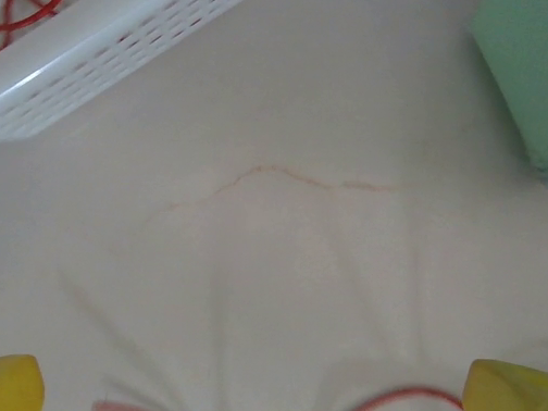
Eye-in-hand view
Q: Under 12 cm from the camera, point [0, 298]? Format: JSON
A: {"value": false}
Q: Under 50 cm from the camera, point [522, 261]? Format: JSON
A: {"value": true}
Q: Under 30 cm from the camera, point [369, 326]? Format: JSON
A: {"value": true}
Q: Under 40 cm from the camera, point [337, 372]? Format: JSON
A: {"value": true}
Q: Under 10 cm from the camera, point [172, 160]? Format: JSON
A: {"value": false}
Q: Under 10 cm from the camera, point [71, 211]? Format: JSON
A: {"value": false}
